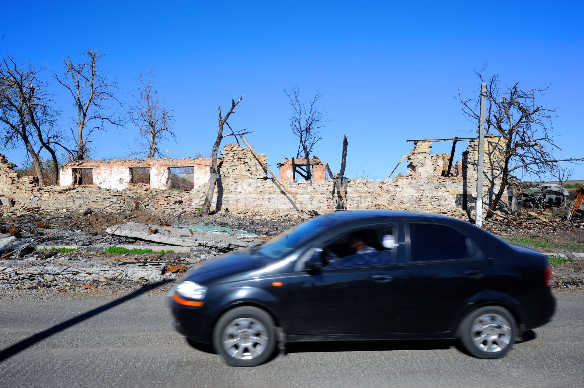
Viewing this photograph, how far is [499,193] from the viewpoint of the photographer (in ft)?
60.5

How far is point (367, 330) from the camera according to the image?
12.7 feet

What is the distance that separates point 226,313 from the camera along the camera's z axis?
12.3 feet

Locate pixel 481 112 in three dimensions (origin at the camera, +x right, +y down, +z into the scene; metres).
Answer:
(8.36, -3.57, 16.41)

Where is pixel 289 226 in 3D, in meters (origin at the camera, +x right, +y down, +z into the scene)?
(-0.14, 1.53, 17.53)

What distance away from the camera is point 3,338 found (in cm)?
444

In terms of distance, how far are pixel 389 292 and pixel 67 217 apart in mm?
19095

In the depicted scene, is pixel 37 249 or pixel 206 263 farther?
pixel 37 249

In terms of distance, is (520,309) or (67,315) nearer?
(520,309)

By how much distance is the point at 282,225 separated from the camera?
1784 centimetres

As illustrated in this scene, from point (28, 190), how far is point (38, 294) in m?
21.1

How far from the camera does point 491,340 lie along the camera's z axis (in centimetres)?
401

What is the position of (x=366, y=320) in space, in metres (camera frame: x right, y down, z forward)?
(0.77, 1.31, 3.86)

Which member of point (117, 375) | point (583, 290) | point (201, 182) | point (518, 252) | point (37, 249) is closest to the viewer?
point (117, 375)

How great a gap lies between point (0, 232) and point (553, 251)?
17.9 meters

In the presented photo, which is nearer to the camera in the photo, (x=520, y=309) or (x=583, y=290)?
(x=520, y=309)

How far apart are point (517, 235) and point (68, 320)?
625 inches

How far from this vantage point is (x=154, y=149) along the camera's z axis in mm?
35094

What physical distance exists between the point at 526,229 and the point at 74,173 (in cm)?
2715

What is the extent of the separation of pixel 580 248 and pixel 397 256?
11.5m

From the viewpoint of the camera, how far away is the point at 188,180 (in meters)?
44.5

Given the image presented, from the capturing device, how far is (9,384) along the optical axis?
11.0ft

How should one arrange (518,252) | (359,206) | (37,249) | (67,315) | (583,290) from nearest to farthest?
(518,252)
(67,315)
(583,290)
(37,249)
(359,206)
